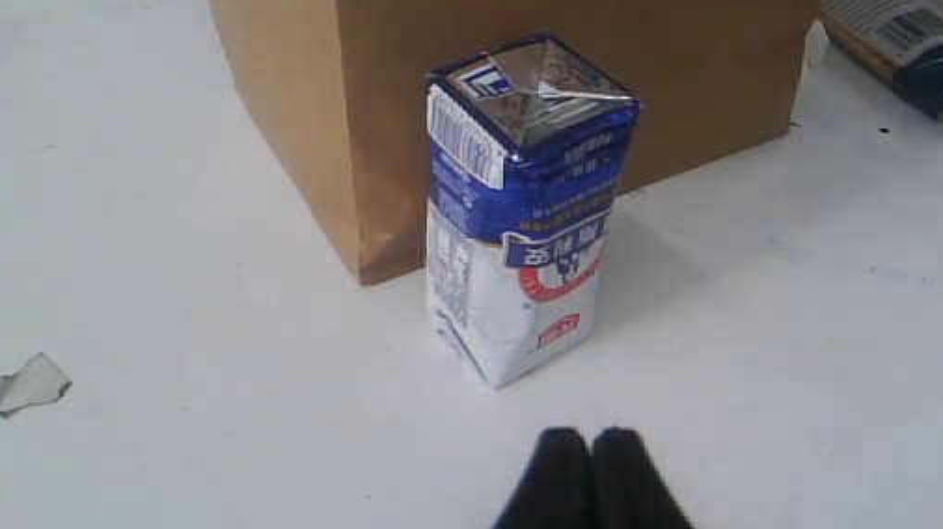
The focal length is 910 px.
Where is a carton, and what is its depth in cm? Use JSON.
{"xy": [524, 200], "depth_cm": 24.3}
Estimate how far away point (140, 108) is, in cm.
40.4
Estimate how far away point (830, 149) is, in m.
0.420
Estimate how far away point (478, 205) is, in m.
0.248
